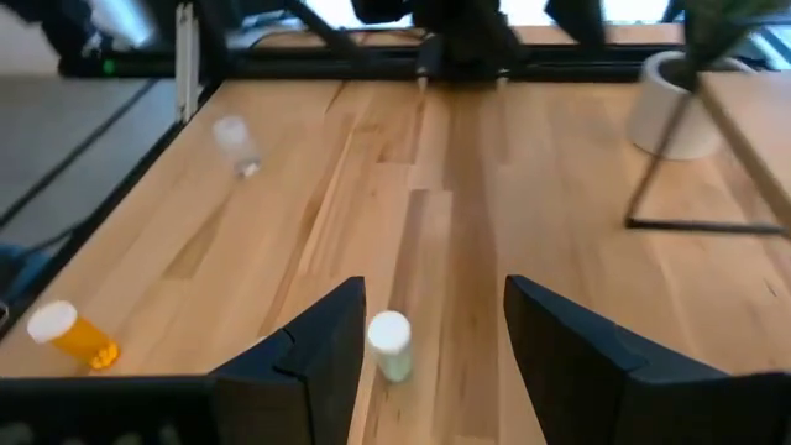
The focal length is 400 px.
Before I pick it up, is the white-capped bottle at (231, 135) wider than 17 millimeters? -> Yes.
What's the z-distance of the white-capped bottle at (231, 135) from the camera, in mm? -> 418 millimeters.
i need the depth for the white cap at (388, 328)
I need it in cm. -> 24.6 centimeters.
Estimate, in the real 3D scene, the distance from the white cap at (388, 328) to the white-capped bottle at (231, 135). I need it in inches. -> 11.3 inches.
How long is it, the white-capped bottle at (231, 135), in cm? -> 6.6 centimeters.
